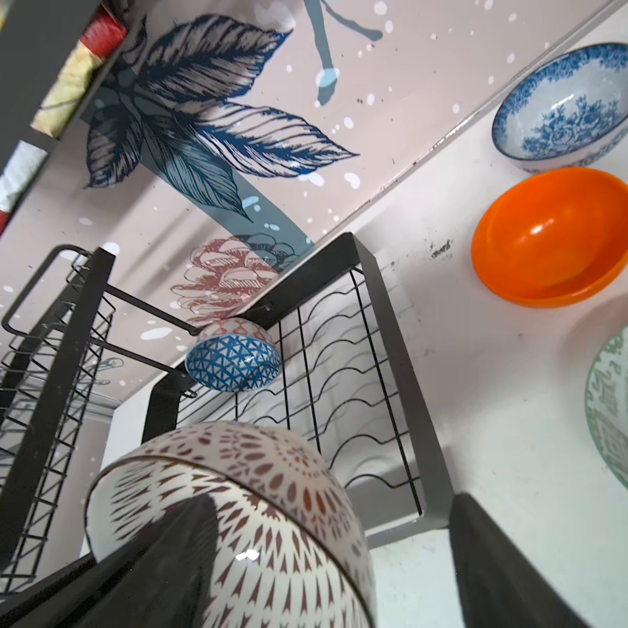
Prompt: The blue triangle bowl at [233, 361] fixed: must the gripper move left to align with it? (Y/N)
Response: Y

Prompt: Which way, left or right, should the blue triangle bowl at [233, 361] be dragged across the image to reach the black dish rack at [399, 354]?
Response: right

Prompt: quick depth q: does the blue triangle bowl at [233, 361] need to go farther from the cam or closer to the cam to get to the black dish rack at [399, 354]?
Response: closer

